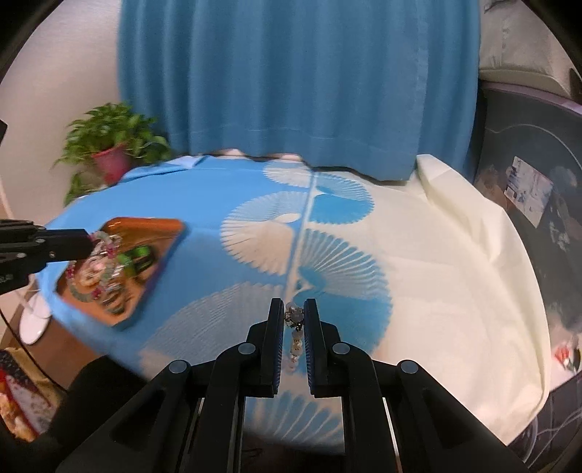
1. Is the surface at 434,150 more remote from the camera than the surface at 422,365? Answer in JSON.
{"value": true}
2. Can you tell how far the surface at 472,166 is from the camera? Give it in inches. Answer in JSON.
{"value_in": 19.7}
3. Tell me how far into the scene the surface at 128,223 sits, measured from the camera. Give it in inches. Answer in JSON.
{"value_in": 16.5}
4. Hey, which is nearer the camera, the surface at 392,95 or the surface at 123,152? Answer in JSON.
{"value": "surface at 392,95"}
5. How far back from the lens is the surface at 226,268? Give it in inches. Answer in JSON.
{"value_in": 13.4}
